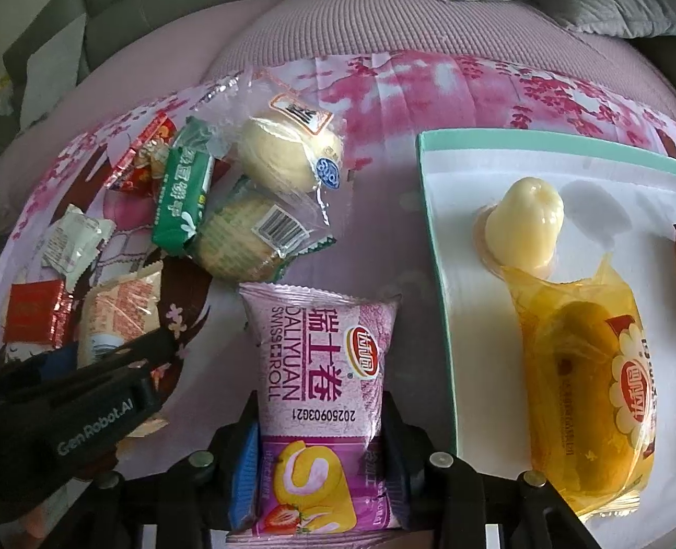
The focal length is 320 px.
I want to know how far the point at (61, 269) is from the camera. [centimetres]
18.7 cm.
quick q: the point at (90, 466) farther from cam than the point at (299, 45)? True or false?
False.
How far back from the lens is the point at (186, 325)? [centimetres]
16.3 cm.
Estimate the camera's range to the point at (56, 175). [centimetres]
29.5 cm.
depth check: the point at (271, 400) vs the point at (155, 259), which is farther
The point at (155, 259).
